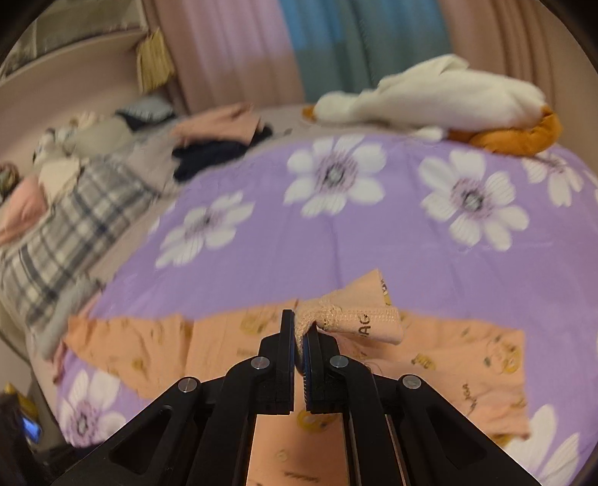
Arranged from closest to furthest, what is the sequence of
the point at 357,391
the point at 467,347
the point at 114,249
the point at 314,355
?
1. the point at 357,391
2. the point at 314,355
3. the point at 467,347
4. the point at 114,249

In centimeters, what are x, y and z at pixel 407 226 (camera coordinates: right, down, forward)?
(17.9, -2.8, 36.0)

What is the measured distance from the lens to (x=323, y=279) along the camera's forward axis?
0.321 metres

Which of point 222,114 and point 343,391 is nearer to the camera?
point 343,391

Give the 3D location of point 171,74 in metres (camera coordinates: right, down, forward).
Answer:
(-0.767, -1.048, 1.008)

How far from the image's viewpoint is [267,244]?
41.5 centimetres

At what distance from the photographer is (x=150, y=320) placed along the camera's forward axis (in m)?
0.325

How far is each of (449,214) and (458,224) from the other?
0.027 metres

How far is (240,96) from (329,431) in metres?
1.544

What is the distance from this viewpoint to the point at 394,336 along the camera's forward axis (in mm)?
114

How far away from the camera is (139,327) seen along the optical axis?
0.314 meters

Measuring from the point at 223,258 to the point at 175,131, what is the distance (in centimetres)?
49.0

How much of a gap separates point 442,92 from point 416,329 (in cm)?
49.5

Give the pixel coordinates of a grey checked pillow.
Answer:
[67,216]

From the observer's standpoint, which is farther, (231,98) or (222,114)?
(231,98)

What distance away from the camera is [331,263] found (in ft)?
1.119

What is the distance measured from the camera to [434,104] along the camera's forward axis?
0.409m

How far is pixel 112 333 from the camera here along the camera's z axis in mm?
308
